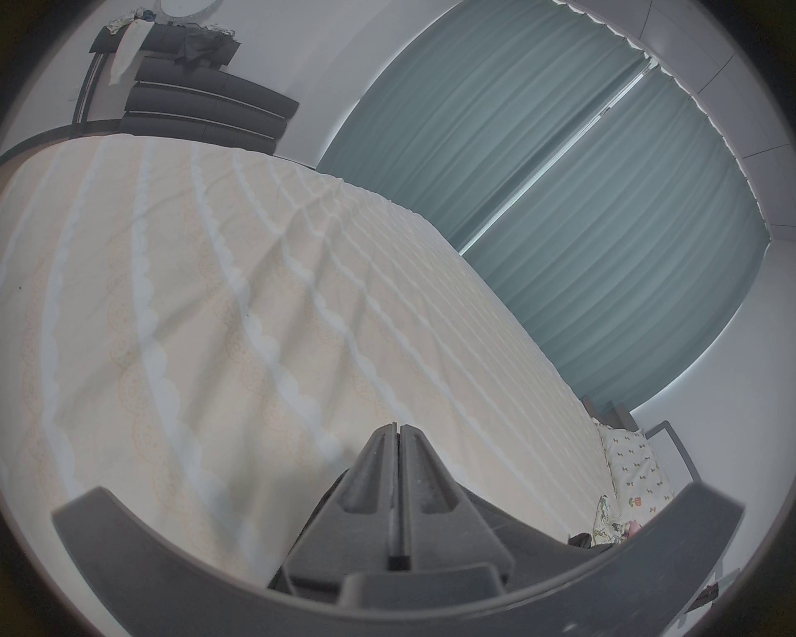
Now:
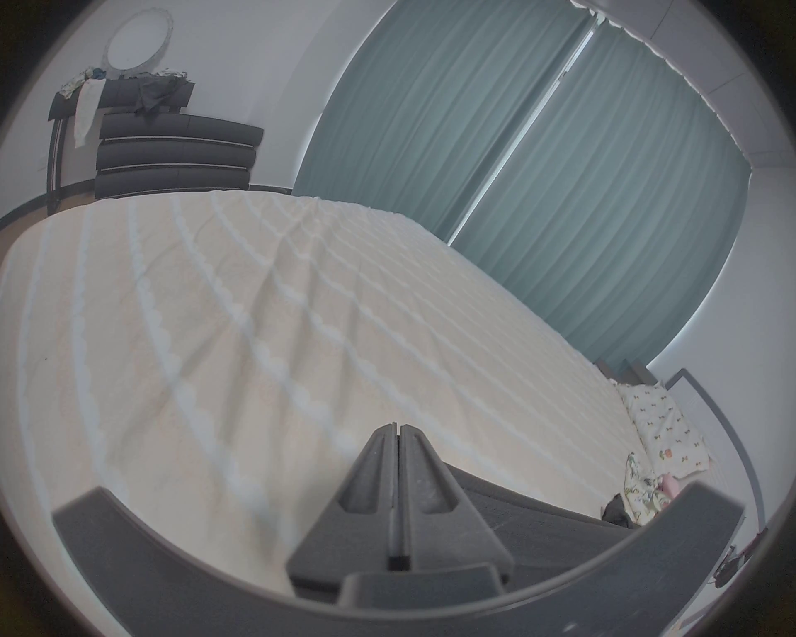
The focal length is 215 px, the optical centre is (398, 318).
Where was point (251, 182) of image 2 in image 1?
[276, 153]
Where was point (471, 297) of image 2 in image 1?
[476, 311]
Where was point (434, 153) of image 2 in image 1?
[464, 162]
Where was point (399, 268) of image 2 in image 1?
[411, 267]
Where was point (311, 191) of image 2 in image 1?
[335, 173]
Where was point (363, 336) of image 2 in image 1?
[366, 331]
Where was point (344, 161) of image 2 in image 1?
[373, 152]
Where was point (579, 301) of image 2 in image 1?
[577, 336]
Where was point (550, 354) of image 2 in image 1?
[543, 383]
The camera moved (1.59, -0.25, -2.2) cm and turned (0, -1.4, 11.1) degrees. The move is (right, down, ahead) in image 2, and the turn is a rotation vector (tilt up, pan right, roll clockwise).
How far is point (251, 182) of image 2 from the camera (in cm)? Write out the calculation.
Match in image 1: (276, 153)
Lens distortion: too large to triangulate
Estimated depth ≈ 146.6 cm
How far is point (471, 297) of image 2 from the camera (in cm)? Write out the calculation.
Match in image 1: (476, 311)
Lens distortion: small
With the camera's turn undone = (476, 311) rotated by (0, 1.4, -11.1) degrees = (479, 295)
Disparity in x = 479 − 471 = 8 px, too small to triangulate
Estimated depth ≈ 59.3 cm
